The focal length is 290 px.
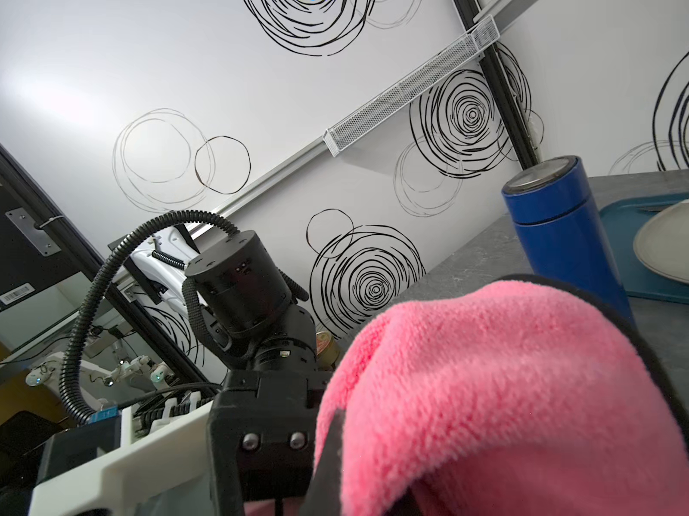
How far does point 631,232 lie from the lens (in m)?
0.423

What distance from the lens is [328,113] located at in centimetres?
68.9

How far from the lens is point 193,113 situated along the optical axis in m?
0.641

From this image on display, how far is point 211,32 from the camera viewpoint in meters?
0.625

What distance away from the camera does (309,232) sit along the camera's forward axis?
0.726 m

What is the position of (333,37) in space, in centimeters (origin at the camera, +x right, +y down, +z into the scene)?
(-2.5, -47.6, 66.8)

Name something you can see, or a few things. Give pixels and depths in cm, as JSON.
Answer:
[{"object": "cloth", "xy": [491, 379], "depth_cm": 6.4}]

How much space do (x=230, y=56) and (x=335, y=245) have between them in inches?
17.75

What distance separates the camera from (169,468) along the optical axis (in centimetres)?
16.4

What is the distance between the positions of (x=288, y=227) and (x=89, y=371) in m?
0.892

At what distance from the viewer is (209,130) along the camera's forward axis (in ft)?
2.140

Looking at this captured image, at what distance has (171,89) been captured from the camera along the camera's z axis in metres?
0.628

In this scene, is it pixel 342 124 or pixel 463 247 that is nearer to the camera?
pixel 342 124

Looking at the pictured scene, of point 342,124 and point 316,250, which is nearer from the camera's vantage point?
point 342,124

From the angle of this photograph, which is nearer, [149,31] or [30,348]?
[149,31]

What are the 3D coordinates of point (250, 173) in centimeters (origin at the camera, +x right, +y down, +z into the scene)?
(-21.4, -18.2, 67.9)

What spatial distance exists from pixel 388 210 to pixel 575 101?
1.562 feet

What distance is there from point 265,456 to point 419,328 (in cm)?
10.6
